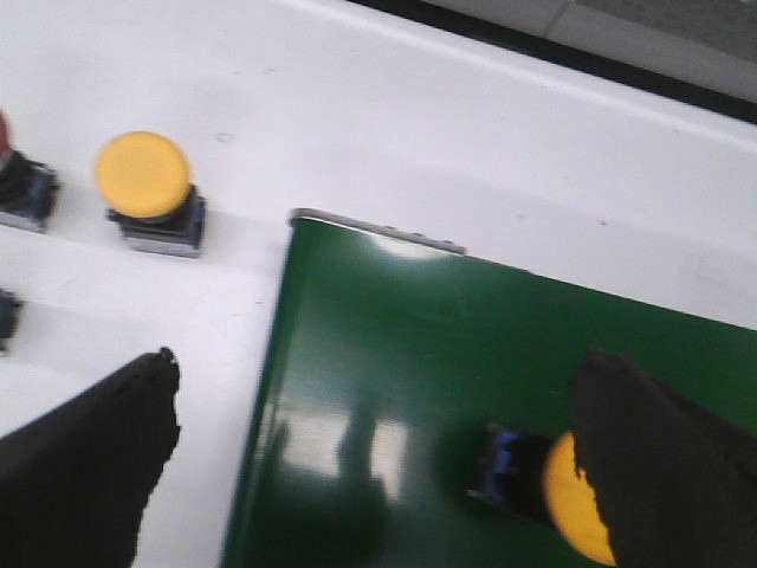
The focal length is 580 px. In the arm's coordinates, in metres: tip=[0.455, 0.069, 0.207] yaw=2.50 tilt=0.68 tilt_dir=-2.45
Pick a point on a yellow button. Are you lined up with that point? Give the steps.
Yellow button: at (140, 168)
Going straight down, the gripper lands at: (308, 430)
Error right in the picture ≈ -0.077 m
Error up in the picture ≈ 0.103 m
Picture right, in the arm's axes = (cos(yaw), sin(yaw)) = (cos(2.50), sin(2.50)) = (-0.801, 0.598)
Picture up, in the arm's axes = (-sin(yaw), cos(yaw)) = (-0.598, -0.801)
Move = error right × picture right + error up × picture up = -0.077 × (-0.801, 0.598) + 0.103 × (-0.598, -0.801) = (0.000, -0.129) m
Target = tip + move = (0.455, 0.069) + (0.000, -0.129) = (0.455, -0.060) m
Length of the move = √(0.000² + (-0.129)²) = 0.129 m
Lined up (within 0.02 m)? 0.129 ≥ 0.02, so no
